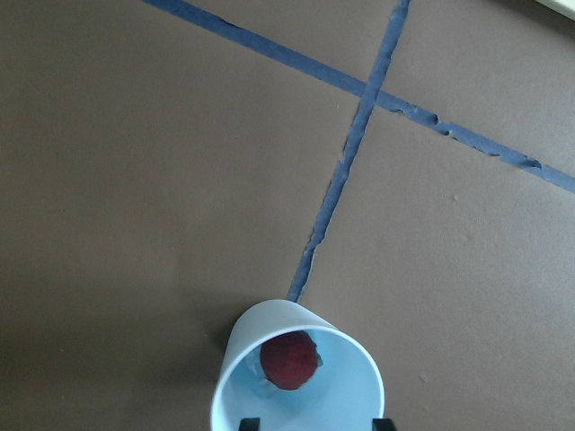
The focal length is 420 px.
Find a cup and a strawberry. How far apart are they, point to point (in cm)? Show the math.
Cup: at (342, 397), depth ≈ 22.1 cm
Strawberry: at (290, 359), depth ≈ 23.5 cm
Gap in the image plane ≈ 3.1 cm
Depth gap = 23.5 - 22.1 = 1.4 cm
Total distance = √(gap in the image plane² + depth gap²) = √(3.1² + 1.4²) = 3.4 cm
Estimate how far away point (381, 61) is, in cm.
26.4
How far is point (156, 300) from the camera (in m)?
0.25
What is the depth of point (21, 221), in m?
0.24
